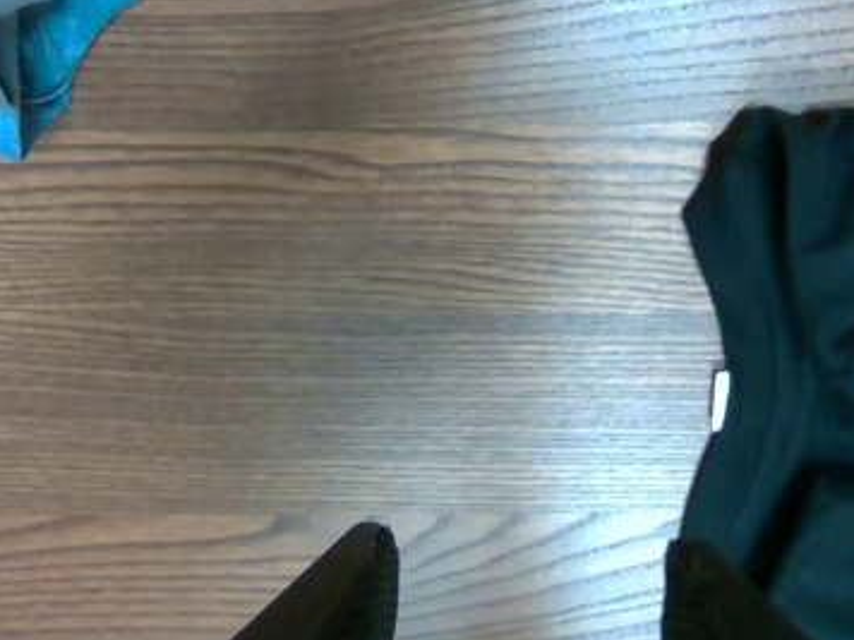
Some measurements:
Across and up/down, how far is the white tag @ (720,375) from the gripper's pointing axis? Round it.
Right by 3 in; down by 4 in
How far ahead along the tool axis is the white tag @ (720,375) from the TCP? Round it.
Approx. 8 in
